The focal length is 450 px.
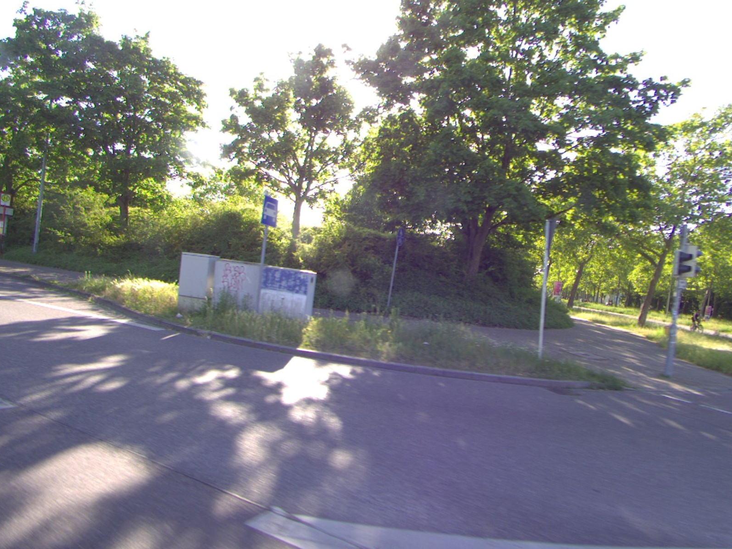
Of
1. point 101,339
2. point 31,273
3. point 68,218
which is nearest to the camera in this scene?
point 101,339

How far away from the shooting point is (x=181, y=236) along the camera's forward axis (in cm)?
2032

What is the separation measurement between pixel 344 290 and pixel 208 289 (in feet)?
19.8

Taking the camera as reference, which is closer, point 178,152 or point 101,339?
point 101,339

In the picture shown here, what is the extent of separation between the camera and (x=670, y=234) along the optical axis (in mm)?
26785

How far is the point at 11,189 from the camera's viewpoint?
29129mm

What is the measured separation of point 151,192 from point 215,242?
23.5 feet

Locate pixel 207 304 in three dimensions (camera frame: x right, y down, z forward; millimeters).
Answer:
(-3562, 647, 10439)

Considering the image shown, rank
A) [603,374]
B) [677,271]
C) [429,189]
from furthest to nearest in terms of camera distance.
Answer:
[429,189], [677,271], [603,374]

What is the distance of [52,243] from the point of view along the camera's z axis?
73.6ft

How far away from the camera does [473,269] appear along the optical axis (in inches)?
729

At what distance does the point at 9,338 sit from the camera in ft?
22.5

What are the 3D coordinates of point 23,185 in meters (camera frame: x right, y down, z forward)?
(-21.04, -5.23, 29.44)

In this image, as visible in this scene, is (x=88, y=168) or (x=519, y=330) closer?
(x=519, y=330)

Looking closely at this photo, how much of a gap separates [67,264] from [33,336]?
1592 cm

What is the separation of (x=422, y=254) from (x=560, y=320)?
6.41m

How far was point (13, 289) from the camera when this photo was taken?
1320 cm

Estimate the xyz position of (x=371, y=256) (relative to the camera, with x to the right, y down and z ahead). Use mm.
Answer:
(220, -638, 16574)

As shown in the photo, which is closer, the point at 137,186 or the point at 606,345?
the point at 606,345

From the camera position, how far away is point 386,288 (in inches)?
621

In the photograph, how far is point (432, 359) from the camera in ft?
27.7

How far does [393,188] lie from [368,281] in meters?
3.21

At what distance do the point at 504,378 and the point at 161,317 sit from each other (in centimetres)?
726
